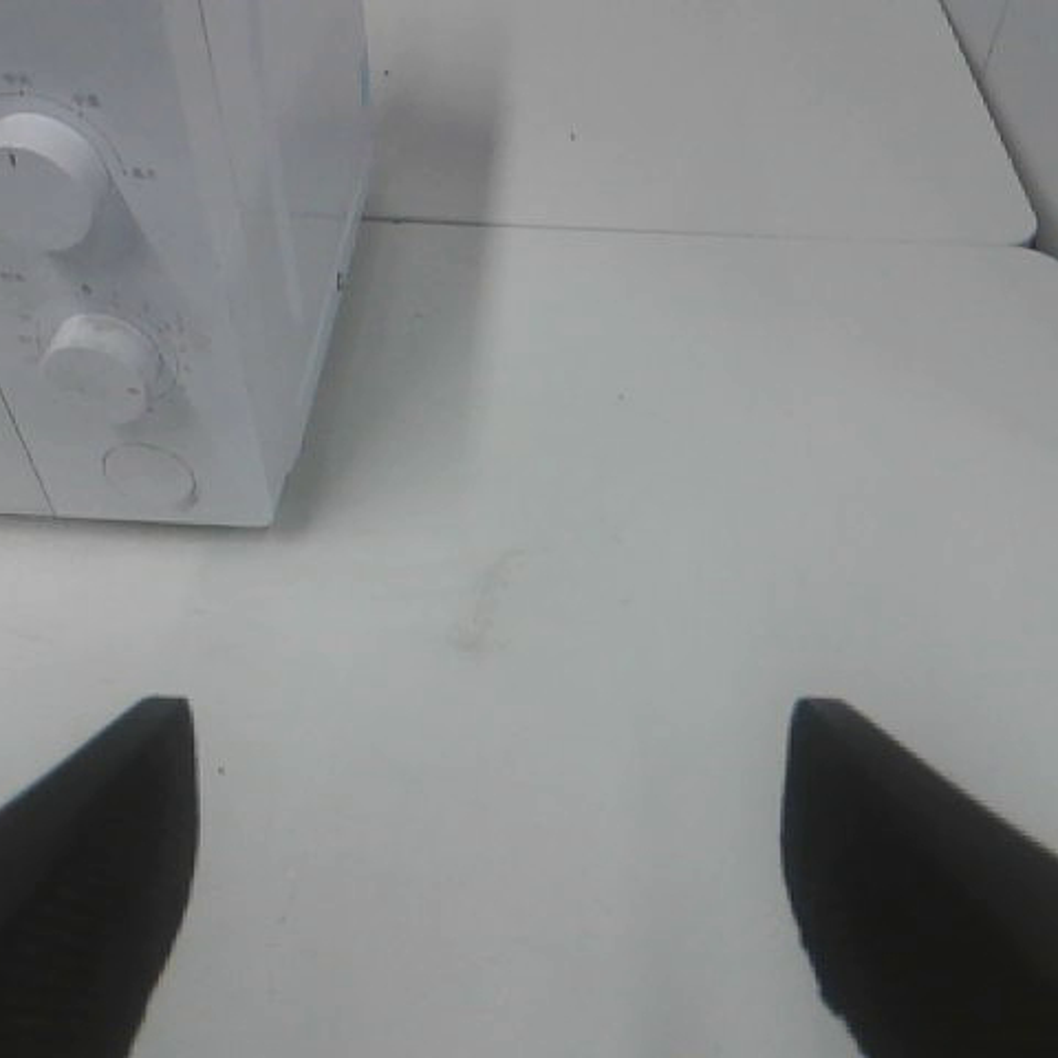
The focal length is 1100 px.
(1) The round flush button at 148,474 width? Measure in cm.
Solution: approx. 3.7 cm
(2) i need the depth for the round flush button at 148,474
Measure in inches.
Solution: approx. 17.1 in
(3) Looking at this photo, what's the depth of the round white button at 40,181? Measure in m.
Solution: approx. 0.323 m
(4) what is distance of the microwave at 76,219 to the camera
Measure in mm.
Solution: approx. 332 mm
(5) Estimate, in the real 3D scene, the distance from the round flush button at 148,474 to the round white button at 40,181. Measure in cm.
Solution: approx. 14.0 cm
